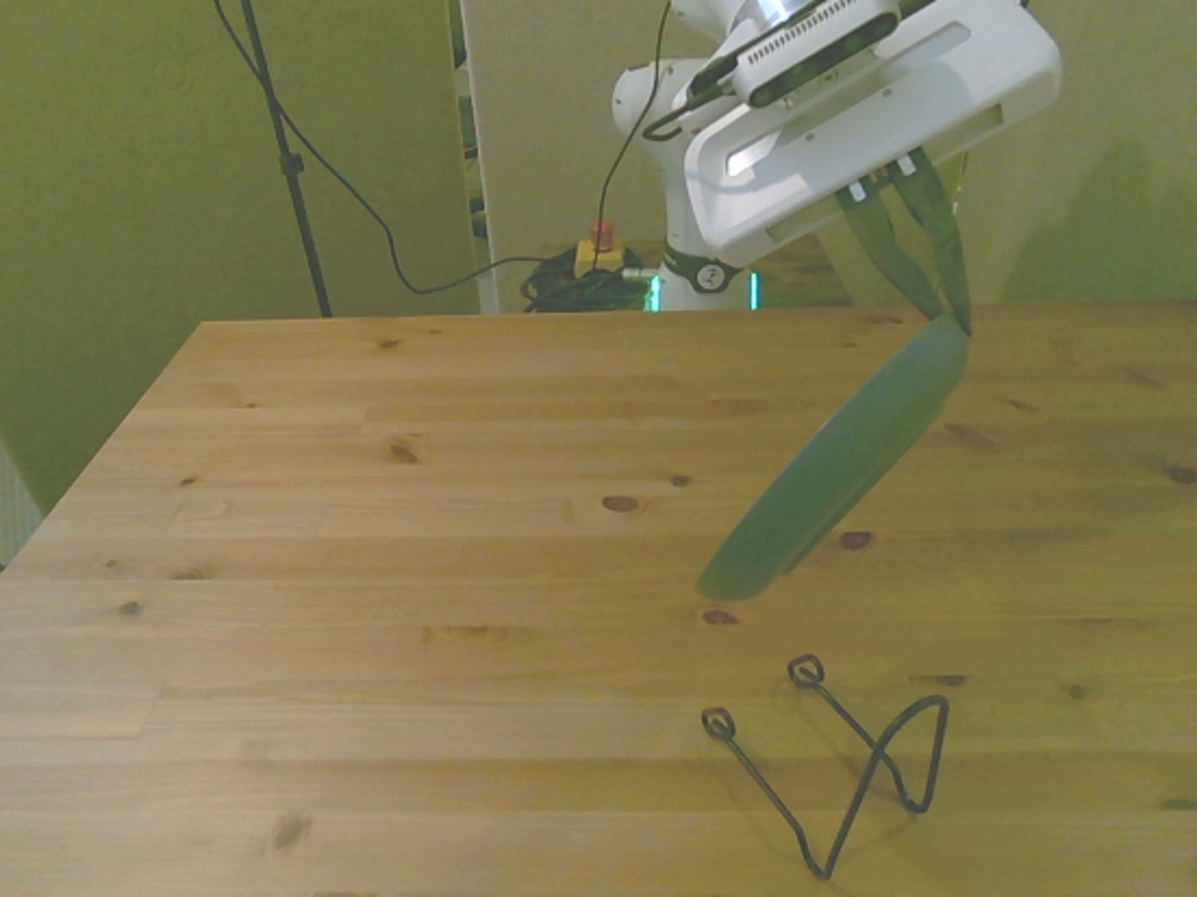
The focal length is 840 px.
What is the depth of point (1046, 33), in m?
0.409
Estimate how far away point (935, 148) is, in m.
0.453
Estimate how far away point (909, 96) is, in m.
0.437
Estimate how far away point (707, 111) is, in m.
0.484
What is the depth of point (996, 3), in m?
0.425
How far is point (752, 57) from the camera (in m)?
0.469
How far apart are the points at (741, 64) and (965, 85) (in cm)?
11.9
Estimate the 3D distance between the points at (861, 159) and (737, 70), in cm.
9.0
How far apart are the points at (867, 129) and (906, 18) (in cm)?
6.5
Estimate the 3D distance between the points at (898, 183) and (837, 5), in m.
0.104
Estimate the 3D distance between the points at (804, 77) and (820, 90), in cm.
1.3
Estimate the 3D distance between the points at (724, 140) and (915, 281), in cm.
14.0
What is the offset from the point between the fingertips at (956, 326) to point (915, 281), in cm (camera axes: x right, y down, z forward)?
-1.8, -2.3, 0.5
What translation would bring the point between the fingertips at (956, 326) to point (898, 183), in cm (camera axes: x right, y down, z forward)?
-2.0, -7.6, 2.3
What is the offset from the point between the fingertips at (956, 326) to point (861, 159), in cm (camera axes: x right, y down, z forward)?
-3.7, -9.0, 2.9
